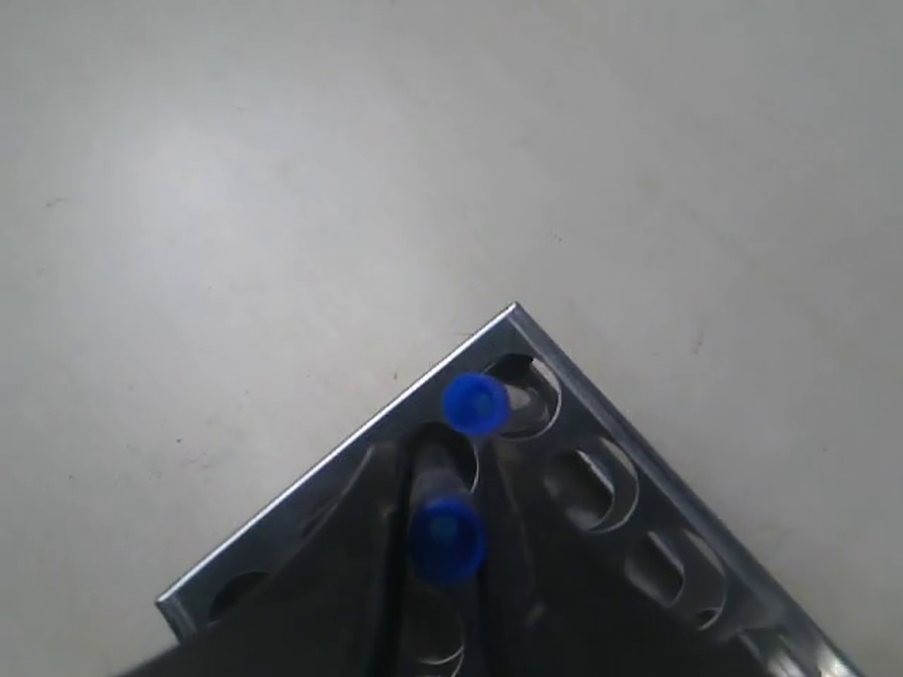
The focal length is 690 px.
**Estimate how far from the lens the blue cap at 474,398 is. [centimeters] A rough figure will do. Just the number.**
13

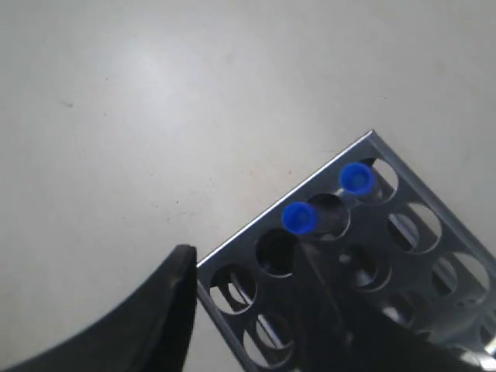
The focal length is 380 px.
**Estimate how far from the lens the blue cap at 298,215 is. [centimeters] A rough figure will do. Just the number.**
14

